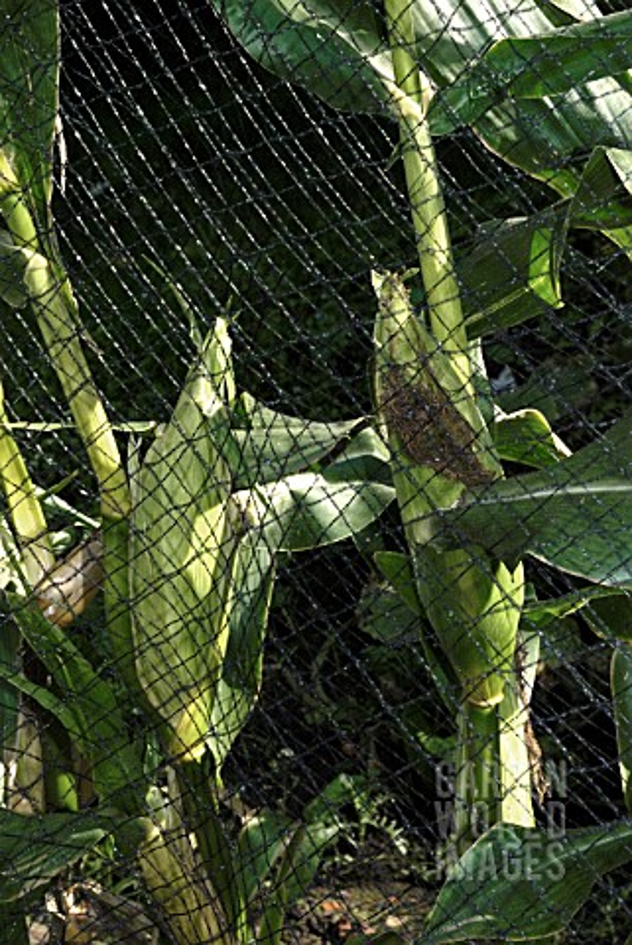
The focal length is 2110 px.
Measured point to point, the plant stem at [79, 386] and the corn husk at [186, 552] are 11.7 centimetres apart.
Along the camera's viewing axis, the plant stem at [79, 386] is 122.2 centimetres out.
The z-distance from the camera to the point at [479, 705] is 114.6 centimetres.
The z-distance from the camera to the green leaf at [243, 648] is 125.8 centimetres.
